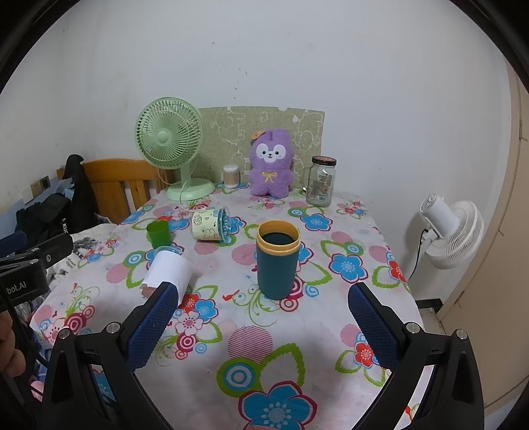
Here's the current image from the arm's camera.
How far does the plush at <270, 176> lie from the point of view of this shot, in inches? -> 23.8 inches.
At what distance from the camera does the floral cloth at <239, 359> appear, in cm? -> 21.4 centimeters.
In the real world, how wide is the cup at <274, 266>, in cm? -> 5.4 centimeters.
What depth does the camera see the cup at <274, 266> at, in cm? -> 26.0 centimeters.
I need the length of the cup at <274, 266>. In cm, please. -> 12.0 centimeters.
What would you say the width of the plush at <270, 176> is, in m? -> 0.126 meters.
